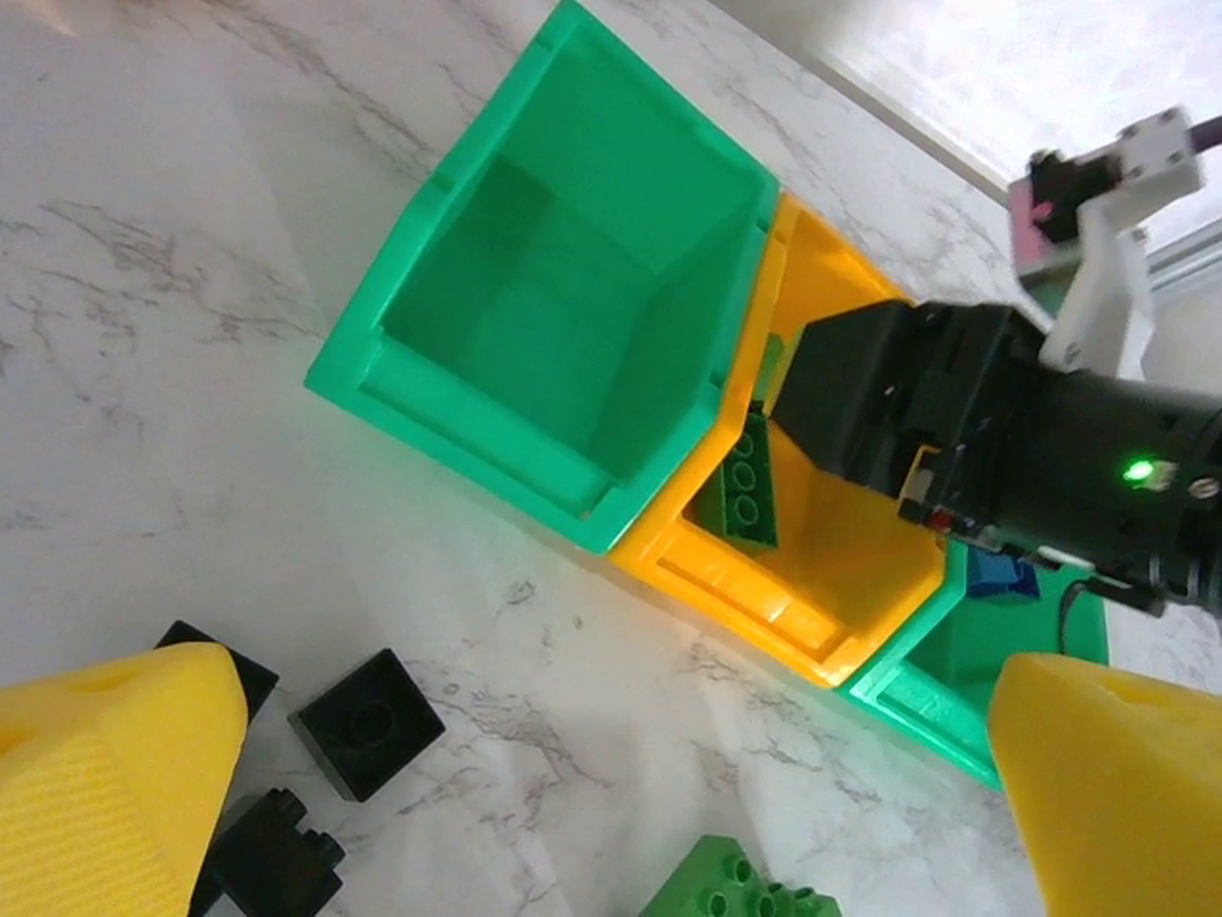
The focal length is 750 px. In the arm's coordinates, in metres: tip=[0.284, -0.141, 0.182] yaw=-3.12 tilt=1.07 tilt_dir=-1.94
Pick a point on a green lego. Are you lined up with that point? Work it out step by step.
Green lego: at (715, 883)
Spot straight below the gripper: (317, 742)
Offset right in the picture: about 0.145 m
Offset up in the picture: about -0.041 m
Picture right, in the arm's axes = (cos(yaw), sin(yaw)) = (cos(-3.12), sin(-3.12)) = (-1.000, -0.022)
Picture up, in the arm's axes = (-sin(yaw), cos(yaw)) = (0.022, -1.000)
Move = offset right * picture right + offset up * picture up = 0.145 * (-1.000, -0.022) + (-0.041) * (0.022, -1.000) = (-0.146, 0.038) m
New position = tip + move = (0.284, -0.141) + (-0.146, 0.038) = (0.138, -0.103) m
Length of the move = sqrt((-0.146)^2 + 0.038^2) = 0.151 m
Lined up (within 0.02 m)? 0.151 >= 0.02, so no
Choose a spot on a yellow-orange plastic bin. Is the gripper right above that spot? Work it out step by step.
Yellow-orange plastic bin: at (799, 602)
Spot straight below the gripper: (317, 742)
Offset right in the picture: about 0.168 m
Offset up in the picture: about 0.058 m
Picture right, in the arm's axes = (cos(yaw), sin(yaw)) = (cos(-3.12), sin(-3.12)) = (-1.000, -0.022)
Picture up, in the arm's axes = (-sin(yaw), cos(yaw)) = (0.022, -1.000)
Move = offset right * picture right + offset up * picture up = 0.168 * (-1.000, -0.022) + 0.058 * (0.022, -1.000) = (-0.167, -0.062) m
New position = tip + move = (0.284, -0.141) + (-0.167, -0.062) = (0.117, -0.203) m
Length of the move = sqrt((-0.167)^2 + (-0.062)^2) = 0.178 m
Lined up (within 0.02 m)? 0.178 >= 0.02, so no
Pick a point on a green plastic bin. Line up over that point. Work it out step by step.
Green plastic bin: at (541, 325)
Spot straight below the gripper: (317, 742)
Offset right in the picture: about 0.071 m
Offset up in the picture: about 0.177 m
Picture right, in the arm's axes = (cos(yaw), sin(yaw)) = (cos(-3.12), sin(-3.12)) = (-1.000, -0.022)
Picture up, in the arm's axes = (-sin(yaw), cos(yaw)) = (0.022, -1.000)
Move = offset right * picture right + offset up * picture up = 0.071 * (-1.000, -0.022) + 0.177 * (0.022, -1.000) = (-0.067, -0.179) m
New position = tip + move = (0.284, -0.141) + (-0.067, -0.179) = (0.217, -0.320) m
Length of the move = sqrt((-0.067)^2 + (-0.179)^2) = 0.191 m
Lined up to begin with (within 0.02 m)? 0.191 >= 0.02, so no
